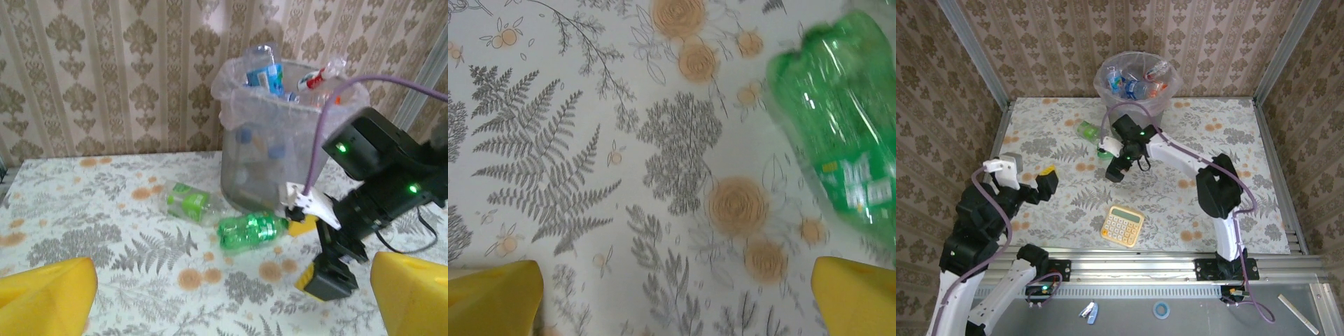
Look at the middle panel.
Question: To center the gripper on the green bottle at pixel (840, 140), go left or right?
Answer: Measured against the claw, the green bottle at pixel (840, 140) lies right.

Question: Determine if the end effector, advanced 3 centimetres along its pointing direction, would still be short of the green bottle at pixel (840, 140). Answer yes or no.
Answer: yes

